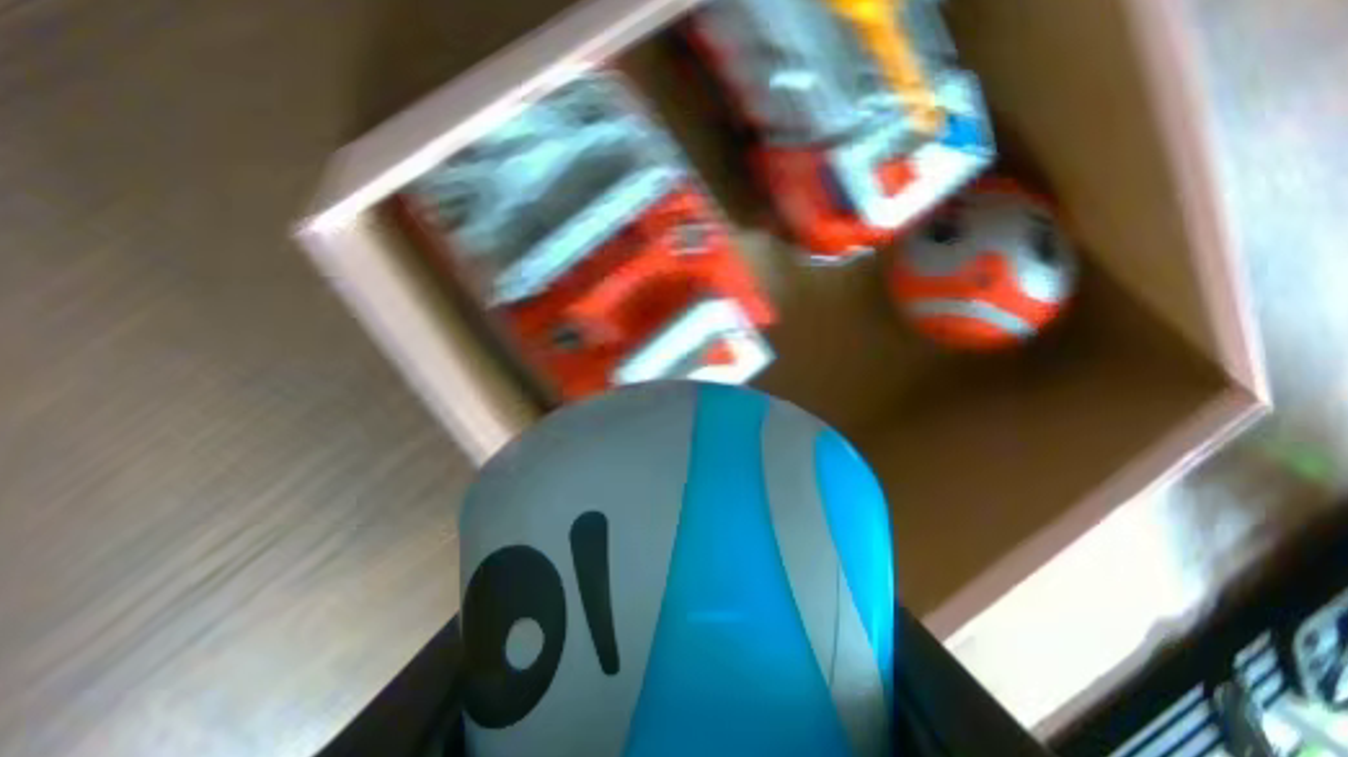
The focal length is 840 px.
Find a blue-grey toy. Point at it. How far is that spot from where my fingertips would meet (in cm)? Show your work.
Where the fingertips would meet: pixel (682, 627), depth ≈ 9.5 cm
Blue-grey toy: pixel (675, 538), depth ≈ 7.0 cm
Forward = object depth - fingertip depth = 7.0 - 9.5 = -2.5 cm
Right of the fingertips ≈ 0.0 cm
Down from the fingertips ≈ -1.6 cm
Total distance = √(forward² + right² + down²) = √((-2.5)² + 0.0² + (-1.6)²) = 3.0 cm
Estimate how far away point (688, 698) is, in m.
0.06
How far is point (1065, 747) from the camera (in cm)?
42.9
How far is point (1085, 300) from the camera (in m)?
0.30
